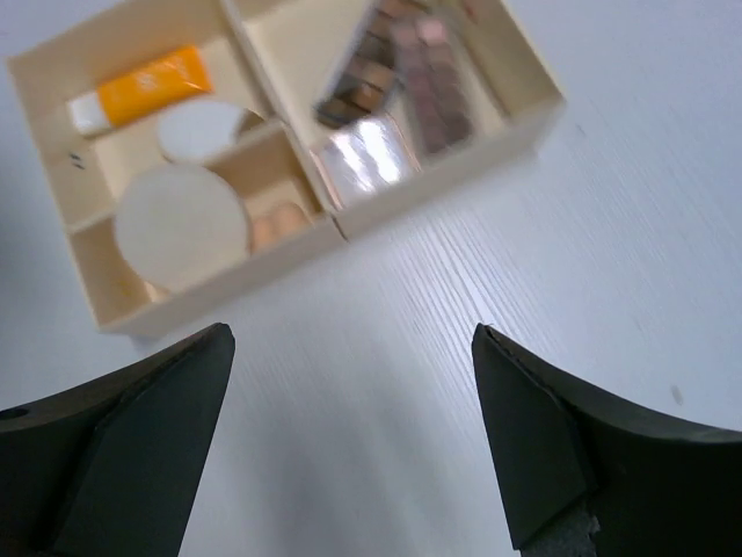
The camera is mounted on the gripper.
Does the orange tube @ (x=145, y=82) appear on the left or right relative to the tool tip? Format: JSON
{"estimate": "left"}
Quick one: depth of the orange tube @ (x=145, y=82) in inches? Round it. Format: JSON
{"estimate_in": 15}
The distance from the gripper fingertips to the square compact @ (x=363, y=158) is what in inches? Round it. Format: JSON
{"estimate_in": 9}
